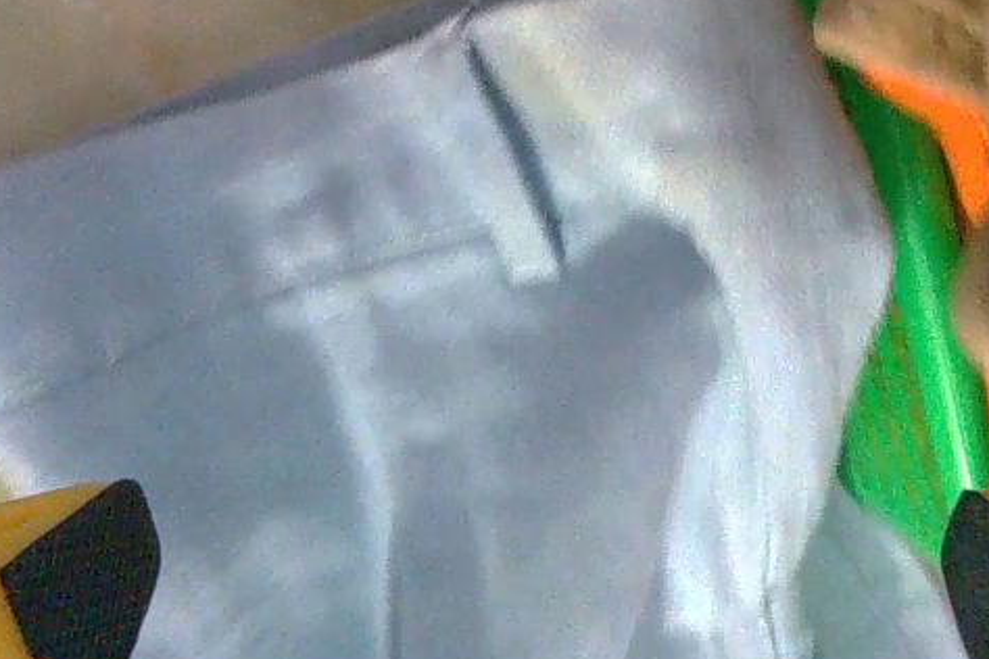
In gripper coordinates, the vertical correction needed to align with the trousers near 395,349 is 41 mm down.
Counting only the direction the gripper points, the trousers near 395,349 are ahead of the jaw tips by 76 mm.
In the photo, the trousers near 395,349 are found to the left of the gripper.
